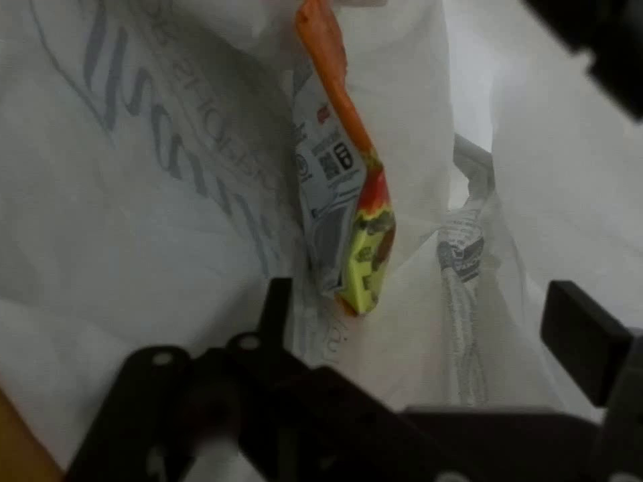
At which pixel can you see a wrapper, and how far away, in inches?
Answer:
[337, 180], 7.4 inches
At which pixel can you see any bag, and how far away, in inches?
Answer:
[175, 227], 6.0 inches
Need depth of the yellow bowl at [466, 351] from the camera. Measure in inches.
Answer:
There isn't a yellow bowl in this view.
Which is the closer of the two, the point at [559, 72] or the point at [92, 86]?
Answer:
The point at [92, 86].
